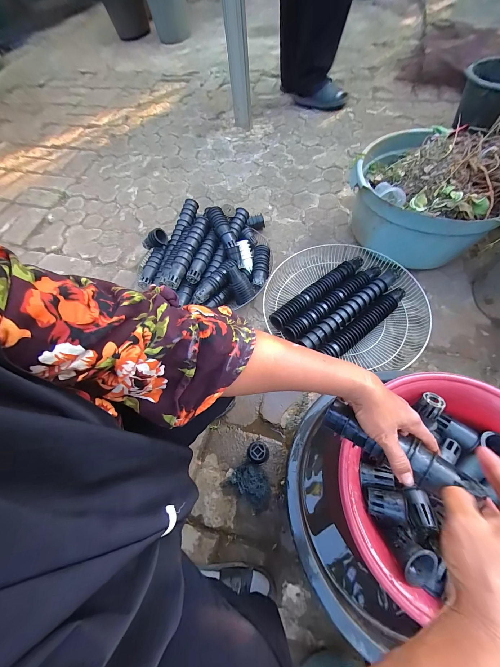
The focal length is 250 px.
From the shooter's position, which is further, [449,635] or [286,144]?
[286,144]

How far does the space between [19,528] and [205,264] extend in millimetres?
705

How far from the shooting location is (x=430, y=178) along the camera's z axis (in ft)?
2.146

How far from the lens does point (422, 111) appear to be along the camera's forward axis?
3.935 feet

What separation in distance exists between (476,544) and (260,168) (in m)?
1.275

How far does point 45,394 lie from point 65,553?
0.099m

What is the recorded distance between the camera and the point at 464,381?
419 mm

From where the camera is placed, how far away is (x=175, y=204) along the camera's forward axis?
105.3 centimetres

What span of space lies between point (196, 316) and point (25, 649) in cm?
21.4

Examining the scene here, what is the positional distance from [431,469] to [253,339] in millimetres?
245

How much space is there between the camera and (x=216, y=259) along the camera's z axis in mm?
784

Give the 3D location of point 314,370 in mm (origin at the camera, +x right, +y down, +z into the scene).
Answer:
(69, 39, 266)

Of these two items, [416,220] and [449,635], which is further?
[416,220]

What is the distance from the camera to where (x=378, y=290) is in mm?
710

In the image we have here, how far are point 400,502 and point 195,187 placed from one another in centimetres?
122.6

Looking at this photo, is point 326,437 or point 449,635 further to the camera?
point 326,437

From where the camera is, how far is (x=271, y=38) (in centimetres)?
171.7

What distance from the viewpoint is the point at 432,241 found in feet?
2.206

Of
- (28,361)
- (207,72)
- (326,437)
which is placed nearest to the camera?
(28,361)

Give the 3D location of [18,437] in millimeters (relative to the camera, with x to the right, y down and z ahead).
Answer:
(-139, 62, 150)

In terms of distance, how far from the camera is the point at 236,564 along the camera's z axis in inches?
20.29

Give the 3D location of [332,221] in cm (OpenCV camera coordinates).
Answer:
(30.6, -41.3, 92.2)

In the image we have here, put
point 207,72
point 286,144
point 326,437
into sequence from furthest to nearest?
point 207,72
point 286,144
point 326,437
